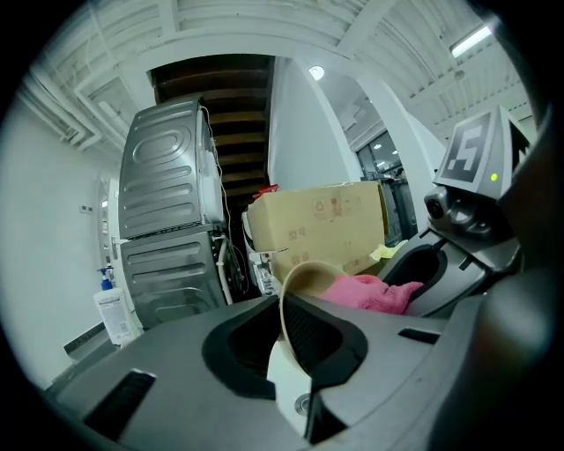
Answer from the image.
more distant of the bowl seen at column 306, row 277 / the spot at pixel column 258, row 257 ... spot at pixel column 258, row 257
more distant of the spot at pixel column 241, row 134 / the spot at pixel column 162, row 173 ... spot at pixel column 241, row 134
more distant of the spot at pixel column 278, row 257 / the spot at pixel column 363, row 129 ... spot at pixel column 363, row 129
more distant of the spot at pixel column 293, row 304 / the spot at pixel column 251, row 160 ... spot at pixel column 251, row 160
est. distance the spot at pixel column 258, row 257 to the spot at pixel column 293, row 304 (centimeters) ... 20.3
d(the bowl seen at column 306, row 277, the spot at pixel column 162, row 173) (centimeters) ... 75.5
